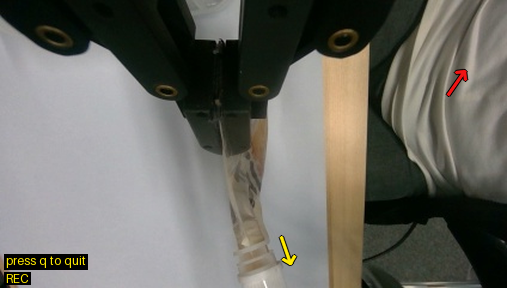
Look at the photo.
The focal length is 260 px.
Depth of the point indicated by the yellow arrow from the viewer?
Roughly 37.9 cm
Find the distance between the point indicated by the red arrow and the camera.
Roughly 29.0 cm
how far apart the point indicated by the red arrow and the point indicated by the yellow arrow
Roughly 32.6 cm
